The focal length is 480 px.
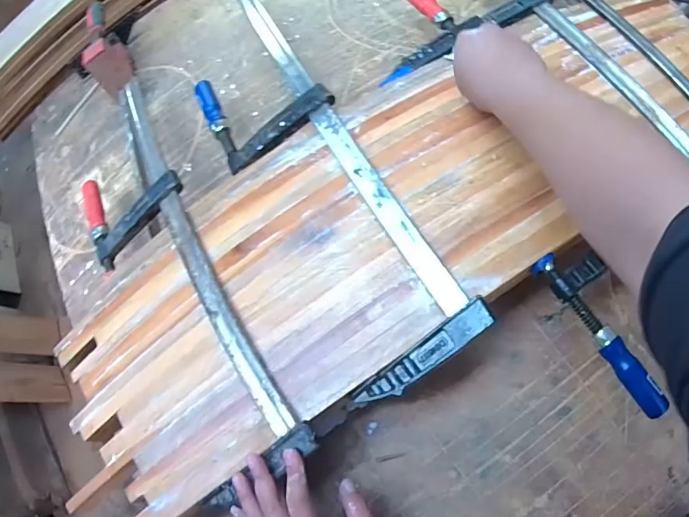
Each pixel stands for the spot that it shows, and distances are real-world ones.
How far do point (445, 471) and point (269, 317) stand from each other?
24.6 centimetres

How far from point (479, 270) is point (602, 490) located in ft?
0.927

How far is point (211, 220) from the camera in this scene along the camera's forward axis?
0.532m

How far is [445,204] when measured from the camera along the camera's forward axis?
0.482m

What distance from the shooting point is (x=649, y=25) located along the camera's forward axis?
53.8 cm

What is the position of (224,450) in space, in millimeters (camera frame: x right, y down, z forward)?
(-126, 178, 437)

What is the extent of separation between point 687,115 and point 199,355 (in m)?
0.621

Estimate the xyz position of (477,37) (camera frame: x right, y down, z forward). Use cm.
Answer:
(11.9, -22.9, 44.4)

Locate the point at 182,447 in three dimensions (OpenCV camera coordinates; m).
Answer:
(-0.175, 0.178, 0.447)

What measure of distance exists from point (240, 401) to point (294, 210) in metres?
0.200

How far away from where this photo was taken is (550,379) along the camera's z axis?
0.479 metres

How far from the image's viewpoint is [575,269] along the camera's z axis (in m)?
0.441

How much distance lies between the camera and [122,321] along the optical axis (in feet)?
1.674

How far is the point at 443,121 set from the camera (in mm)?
516

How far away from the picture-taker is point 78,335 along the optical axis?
521 mm

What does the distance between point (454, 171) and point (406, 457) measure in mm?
307

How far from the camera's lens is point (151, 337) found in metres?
0.494

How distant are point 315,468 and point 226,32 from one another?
71.7 centimetres
